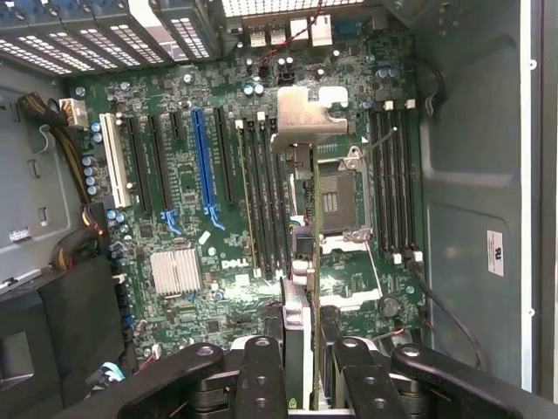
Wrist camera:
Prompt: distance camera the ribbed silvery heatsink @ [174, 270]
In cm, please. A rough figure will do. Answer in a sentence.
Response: I'd say 34 cm.

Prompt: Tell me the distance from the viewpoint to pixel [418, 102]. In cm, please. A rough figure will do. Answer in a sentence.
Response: The depth is 32 cm.

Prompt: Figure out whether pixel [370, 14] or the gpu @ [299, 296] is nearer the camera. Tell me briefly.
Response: Going with the gpu @ [299, 296].

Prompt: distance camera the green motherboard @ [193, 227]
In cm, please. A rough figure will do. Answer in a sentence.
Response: That's 34 cm.

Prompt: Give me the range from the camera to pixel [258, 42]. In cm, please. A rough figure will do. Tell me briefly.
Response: Maybe 30 cm.

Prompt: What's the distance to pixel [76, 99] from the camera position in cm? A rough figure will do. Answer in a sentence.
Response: The depth is 32 cm.

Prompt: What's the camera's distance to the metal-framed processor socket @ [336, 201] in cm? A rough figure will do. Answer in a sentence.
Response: It's about 33 cm away.

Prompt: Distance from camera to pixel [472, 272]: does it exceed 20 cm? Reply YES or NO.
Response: YES.

